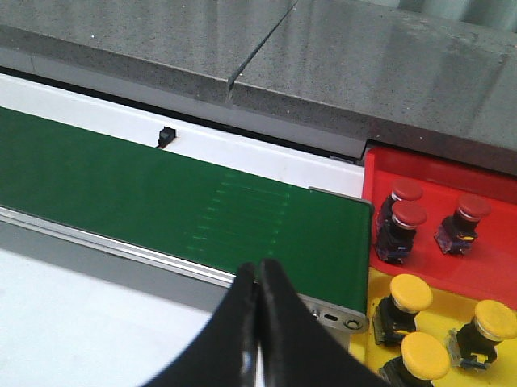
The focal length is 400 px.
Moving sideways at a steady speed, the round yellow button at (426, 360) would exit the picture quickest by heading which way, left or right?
Right
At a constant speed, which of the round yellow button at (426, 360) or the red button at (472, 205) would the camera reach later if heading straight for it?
The red button
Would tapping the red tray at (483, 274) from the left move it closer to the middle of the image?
No
